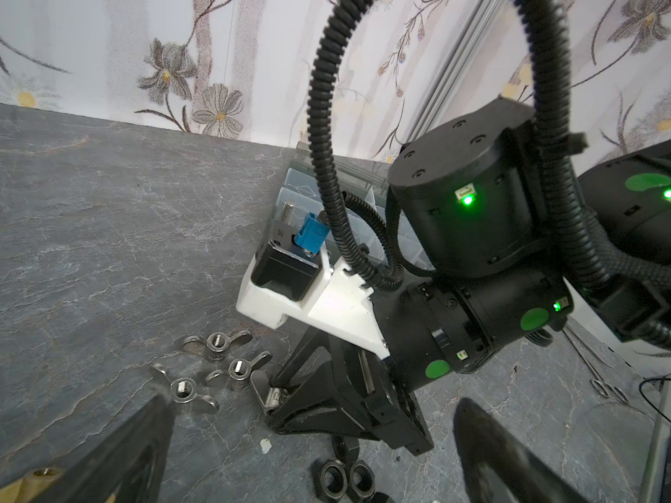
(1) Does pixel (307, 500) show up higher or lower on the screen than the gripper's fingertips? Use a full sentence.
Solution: Pixel (307, 500) is lower in the image.
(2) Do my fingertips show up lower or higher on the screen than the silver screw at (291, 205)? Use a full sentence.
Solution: In the camera image, the fingertips appear lower than the silver screw at (291, 205).
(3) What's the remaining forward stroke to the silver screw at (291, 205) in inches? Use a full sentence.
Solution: The approach-axis offset between the TCP and the silver screw at (291, 205) is 11.0 inches.
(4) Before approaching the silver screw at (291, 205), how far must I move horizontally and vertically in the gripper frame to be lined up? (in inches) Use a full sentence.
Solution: The alignment correction needed for the silver screw at (291, 205) in the gripper's own frame is 1.0 inches to the left and 1.1 inches down.
